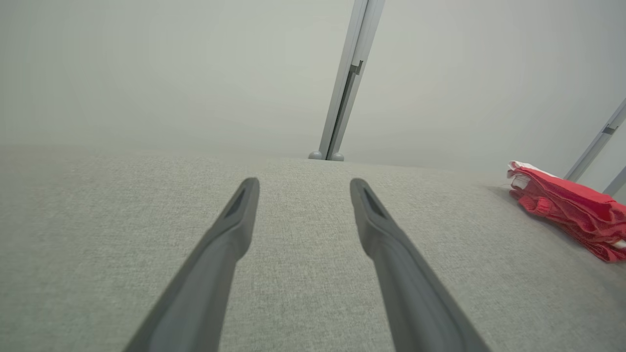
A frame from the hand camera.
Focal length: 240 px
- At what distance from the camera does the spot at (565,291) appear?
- Approx. 22.9 centimetres.
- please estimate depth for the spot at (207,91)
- Approx. 56.9 centimetres.
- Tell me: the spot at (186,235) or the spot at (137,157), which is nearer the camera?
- The spot at (186,235).
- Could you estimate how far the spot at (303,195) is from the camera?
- Approx. 28.8 centimetres.
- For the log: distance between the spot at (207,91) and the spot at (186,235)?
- Approx. 46.1 centimetres.
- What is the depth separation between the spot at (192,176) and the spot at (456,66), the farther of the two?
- Approx. 36.1 centimetres.
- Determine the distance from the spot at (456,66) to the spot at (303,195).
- Approx. 62.9 centimetres.
